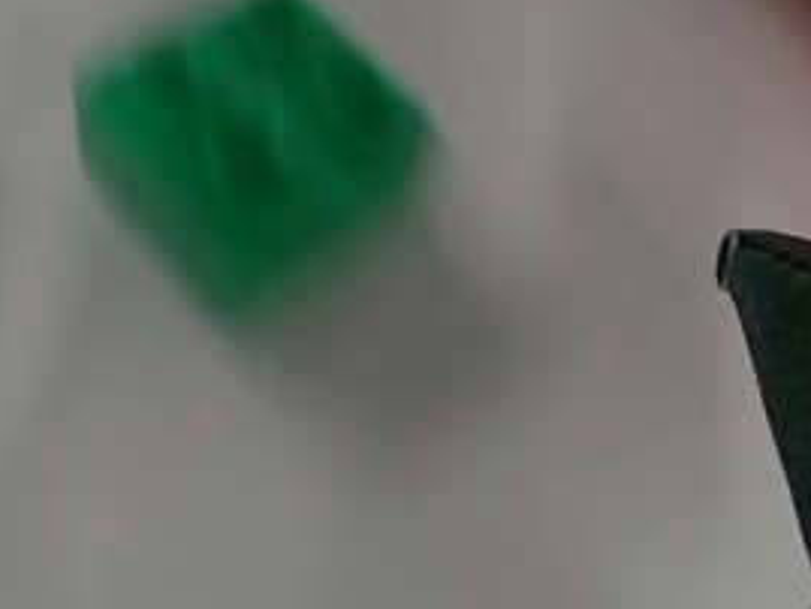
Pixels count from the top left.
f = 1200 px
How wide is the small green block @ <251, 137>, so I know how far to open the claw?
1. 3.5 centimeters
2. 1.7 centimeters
1. 3.5 centimeters
